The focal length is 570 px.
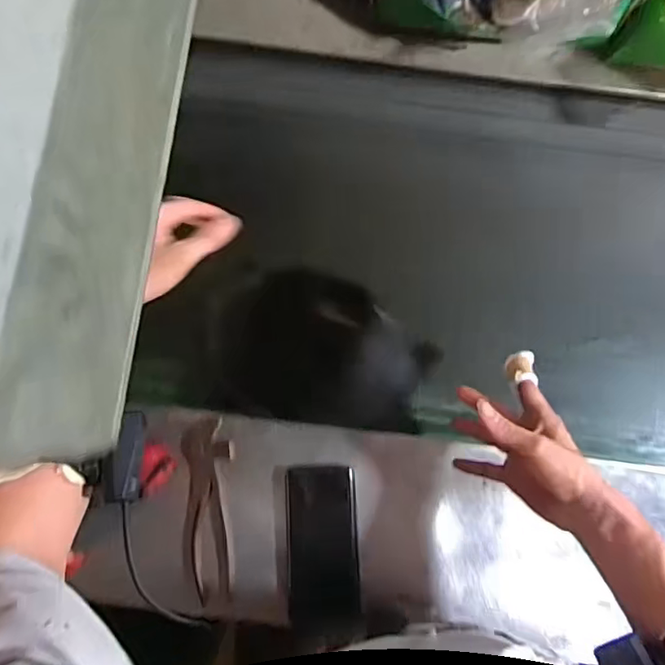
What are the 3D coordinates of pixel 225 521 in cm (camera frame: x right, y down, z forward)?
(-12.1, 21.4, 64.4)

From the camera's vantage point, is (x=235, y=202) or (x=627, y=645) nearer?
(x=627, y=645)

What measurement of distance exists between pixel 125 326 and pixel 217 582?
0.433m

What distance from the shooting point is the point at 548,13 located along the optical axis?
634 mm

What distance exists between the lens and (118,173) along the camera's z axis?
0.260 m

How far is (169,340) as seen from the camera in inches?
27.53

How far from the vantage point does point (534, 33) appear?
0.636 meters

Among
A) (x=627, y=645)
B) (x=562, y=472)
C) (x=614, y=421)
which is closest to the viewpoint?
(x=627, y=645)

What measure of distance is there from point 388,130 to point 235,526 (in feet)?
1.682

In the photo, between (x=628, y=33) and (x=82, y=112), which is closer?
(x=82, y=112)

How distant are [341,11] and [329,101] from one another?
13.9 cm

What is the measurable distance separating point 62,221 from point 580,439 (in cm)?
66.3

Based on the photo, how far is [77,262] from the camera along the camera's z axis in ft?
0.743

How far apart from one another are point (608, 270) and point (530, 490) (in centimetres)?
37.2

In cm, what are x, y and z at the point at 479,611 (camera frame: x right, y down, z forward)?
(16.5, 31.3, 63.8)

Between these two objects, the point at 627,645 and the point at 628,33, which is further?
the point at 628,33

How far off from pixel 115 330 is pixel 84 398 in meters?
0.042

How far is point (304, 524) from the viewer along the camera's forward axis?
642 mm

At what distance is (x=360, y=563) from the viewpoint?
64.1cm

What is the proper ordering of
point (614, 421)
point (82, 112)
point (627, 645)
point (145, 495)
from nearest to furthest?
point (82, 112), point (627, 645), point (145, 495), point (614, 421)

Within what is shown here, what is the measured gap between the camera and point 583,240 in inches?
30.30

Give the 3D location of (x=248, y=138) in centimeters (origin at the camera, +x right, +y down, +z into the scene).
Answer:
(-10.7, -24.5, 72.0)

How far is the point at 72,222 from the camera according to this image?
0.711ft
